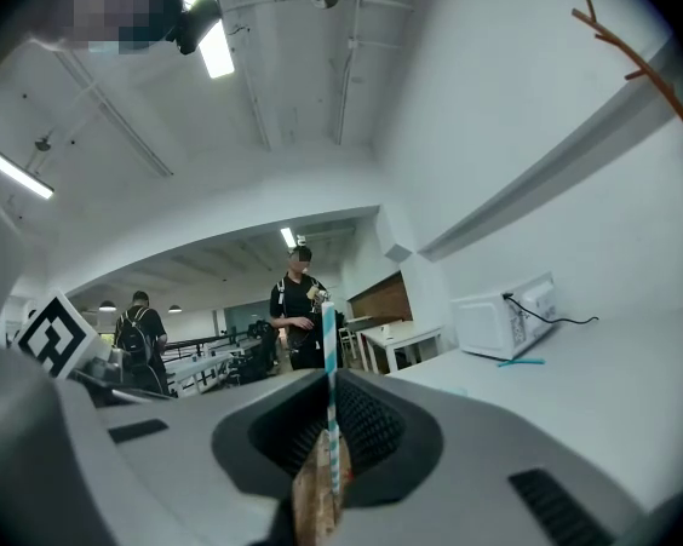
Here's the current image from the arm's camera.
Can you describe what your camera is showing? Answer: A gripper in the foreground holds a striped straw upright in a white-walled room, with a white box on a table to the right and people in dark clothes in the background.
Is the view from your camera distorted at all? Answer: Yes, it has a wide fisheye look, with curved lines and dark corners.
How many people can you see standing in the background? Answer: I can see two people standing there.
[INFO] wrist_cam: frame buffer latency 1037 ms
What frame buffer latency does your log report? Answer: 1037 ms
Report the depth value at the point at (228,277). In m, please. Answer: Approximately 4.83 m
